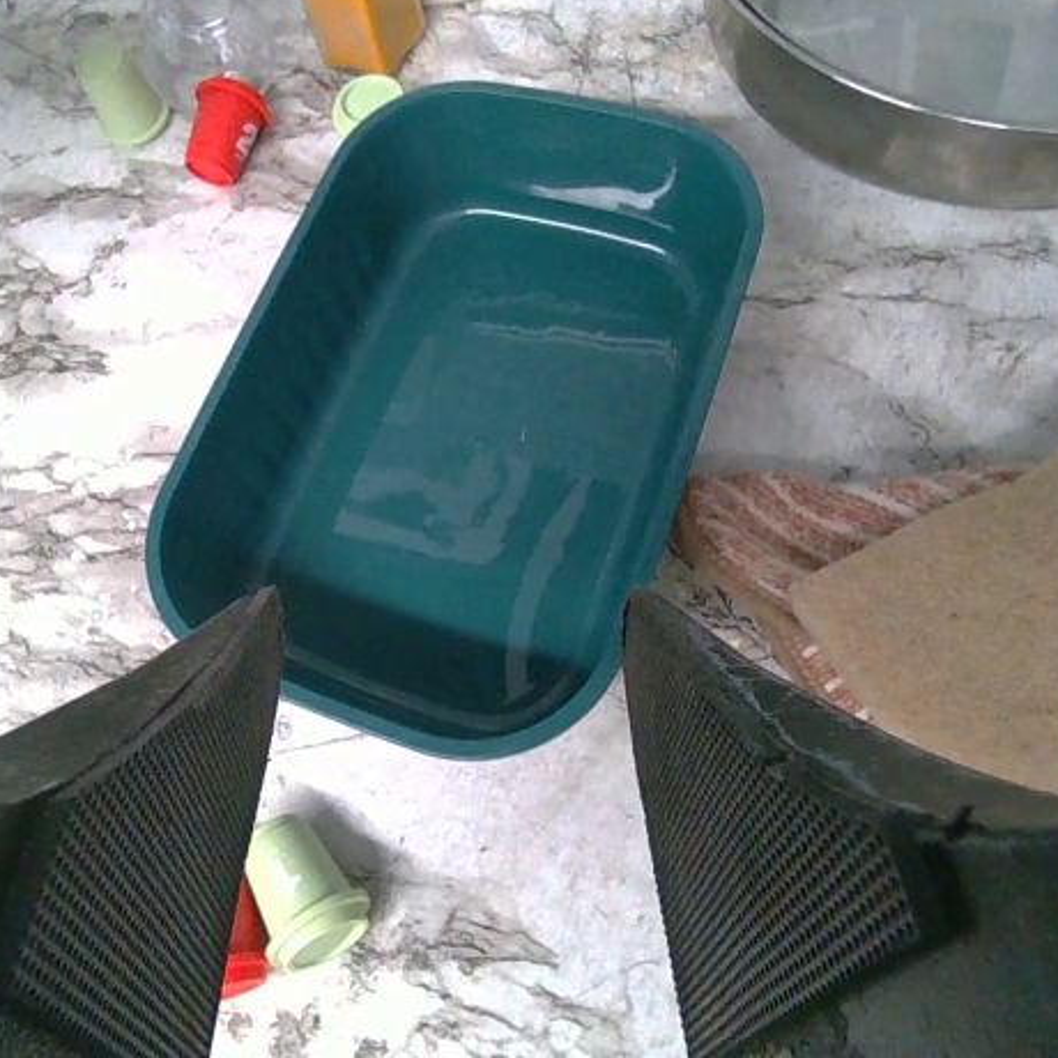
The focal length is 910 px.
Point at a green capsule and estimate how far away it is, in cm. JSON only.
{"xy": [307, 895], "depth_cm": 28.6}
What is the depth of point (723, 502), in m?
0.32
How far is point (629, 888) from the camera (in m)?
0.30
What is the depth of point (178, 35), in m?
0.49
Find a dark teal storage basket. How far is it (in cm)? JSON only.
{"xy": [484, 392], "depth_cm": 37.5}
